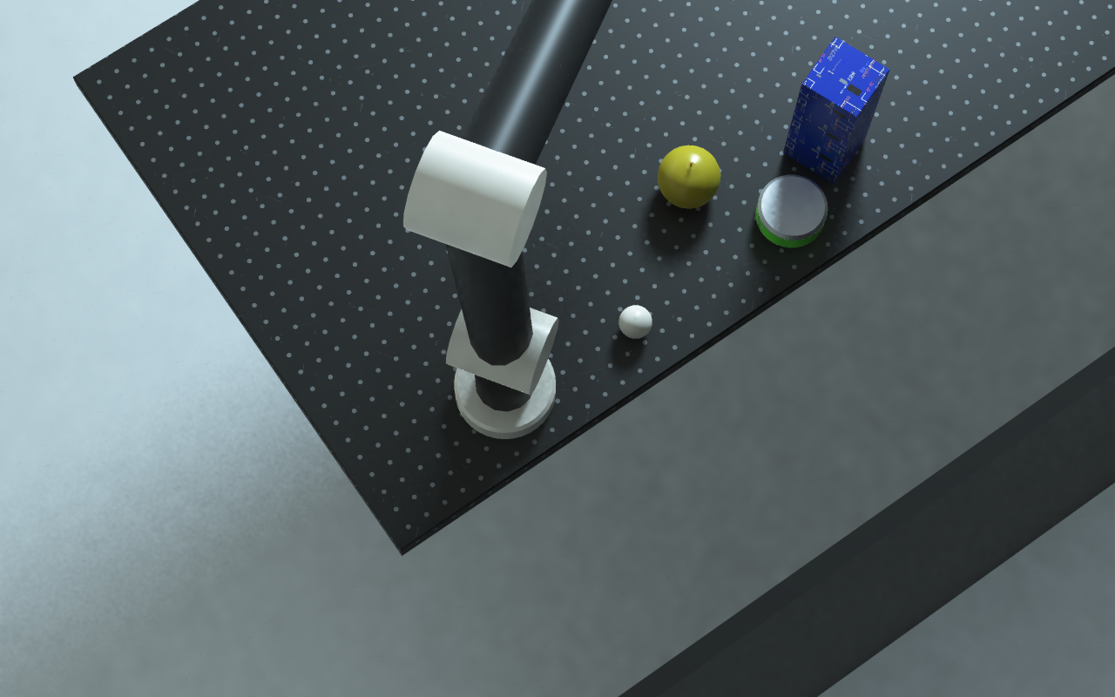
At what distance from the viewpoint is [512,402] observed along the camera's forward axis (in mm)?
2506

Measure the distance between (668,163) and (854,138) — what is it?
8.76 inches

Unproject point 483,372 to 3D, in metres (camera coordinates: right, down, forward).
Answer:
(-0.081, 0.026, 2.375)

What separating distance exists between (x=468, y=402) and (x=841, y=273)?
1.243 metres

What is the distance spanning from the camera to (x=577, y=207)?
2653mm

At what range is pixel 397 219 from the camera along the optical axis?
2646 mm

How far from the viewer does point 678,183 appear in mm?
2595

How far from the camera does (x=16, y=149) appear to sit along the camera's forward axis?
368.1 centimetres

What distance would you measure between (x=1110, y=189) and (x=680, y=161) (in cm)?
133.4

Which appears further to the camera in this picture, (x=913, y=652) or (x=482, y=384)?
(x=913, y=652)

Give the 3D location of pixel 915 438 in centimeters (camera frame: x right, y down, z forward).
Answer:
(58.5, 14.7, 353.6)

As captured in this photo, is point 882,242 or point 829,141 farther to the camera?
point 882,242

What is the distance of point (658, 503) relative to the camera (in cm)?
350.0

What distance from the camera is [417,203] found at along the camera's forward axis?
1.856 metres

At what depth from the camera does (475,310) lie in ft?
7.031

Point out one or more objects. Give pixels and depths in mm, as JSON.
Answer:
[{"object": "box", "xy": [834, 110], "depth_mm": 2490}, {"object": "ball", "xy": [635, 321], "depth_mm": 2567}]

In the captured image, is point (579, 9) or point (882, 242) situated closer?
point (579, 9)

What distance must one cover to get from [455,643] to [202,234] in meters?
1.031
